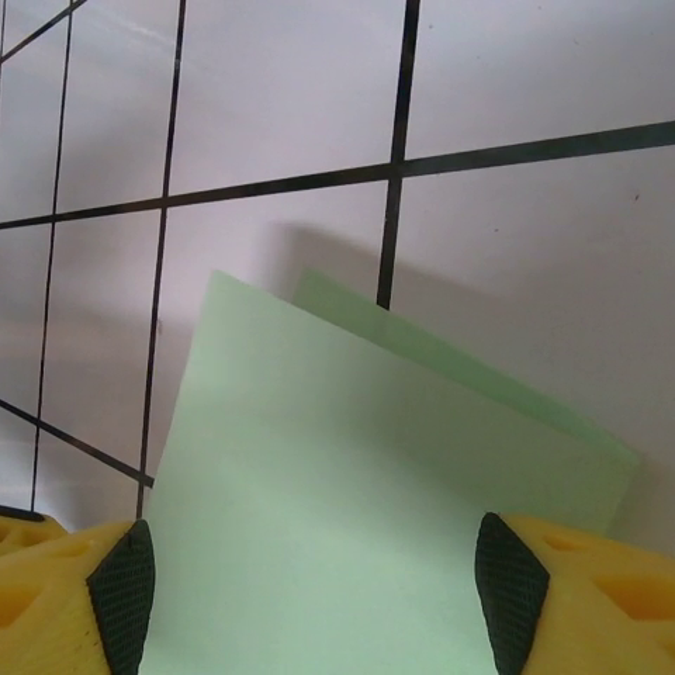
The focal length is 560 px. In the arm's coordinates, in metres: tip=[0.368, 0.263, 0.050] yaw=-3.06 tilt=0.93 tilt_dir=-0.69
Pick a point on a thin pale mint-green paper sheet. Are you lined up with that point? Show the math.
Thin pale mint-green paper sheet: pixel (329, 474)
Going straight down, the gripper lands at: (424, 520)
Error right in the image ≈ -0.023 m
Error up in the image ≈ 0.009 m
Image right, in the arm's axes = (cos(yaw), sin(yaw)) = (cos(-3.06), sin(-3.06)) = (-0.997, -0.082)
Image up, in the arm's axes = (-sin(yaw), cos(yaw)) = (0.082, -0.997)
Move = error right · image right + error up · image up = -0.023 · (-0.997, -0.082) + 0.009 · (0.082, -0.997) = (0.024, -0.007) m
Target = tip + move = (0.368, 0.263) + (0.024, -0.007) = (0.392, 0.256) m
Distance to move = √(0.024² + (-0.007)²) = 0.025 m
Lined up (within 0.02 m)? 0.025 ≥ 0.02, so no
